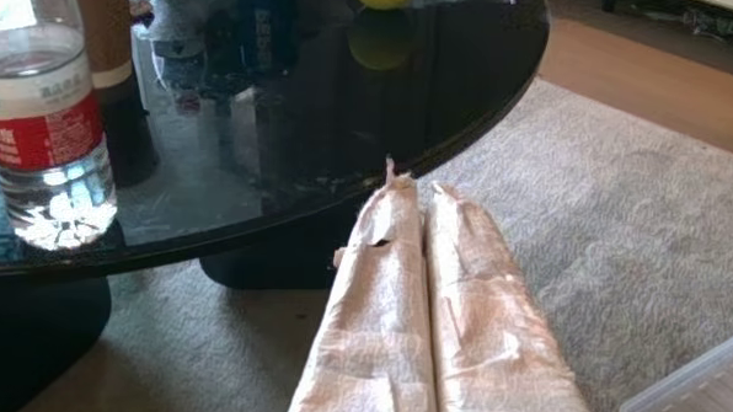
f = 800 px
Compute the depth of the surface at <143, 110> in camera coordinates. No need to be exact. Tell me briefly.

The surface at <143, 110> sits 25 in from the camera.

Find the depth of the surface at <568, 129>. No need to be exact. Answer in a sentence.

From the viewpoint of this photo, the surface at <568, 129> is 59 in away.

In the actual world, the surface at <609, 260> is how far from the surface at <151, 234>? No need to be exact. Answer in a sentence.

The straight-line distance between the surface at <609, 260> and the surface at <151, 234> is 34 in.

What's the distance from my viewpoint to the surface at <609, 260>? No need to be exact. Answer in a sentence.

In this image, the depth of the surface at <609, 260> is roughly 47 in.

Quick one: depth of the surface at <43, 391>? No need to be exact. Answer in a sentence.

The camera sees the surface at <43, 391> at a depth of 37 in.

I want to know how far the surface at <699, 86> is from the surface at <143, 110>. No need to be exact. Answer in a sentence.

The estimated distance from the surface at <143, 110> to the surface at <699, 86> is 53 in.

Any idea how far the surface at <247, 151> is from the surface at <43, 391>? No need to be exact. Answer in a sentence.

The Euclidean distance from the surface at <247, 151> to the surface at <43, 391> measures 22 in.

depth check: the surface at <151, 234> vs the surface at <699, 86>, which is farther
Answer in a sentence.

When the surface at <151, 234> and the surface at <699, 86> are compared by camera distance, the farther is the surface at <699, 86>.

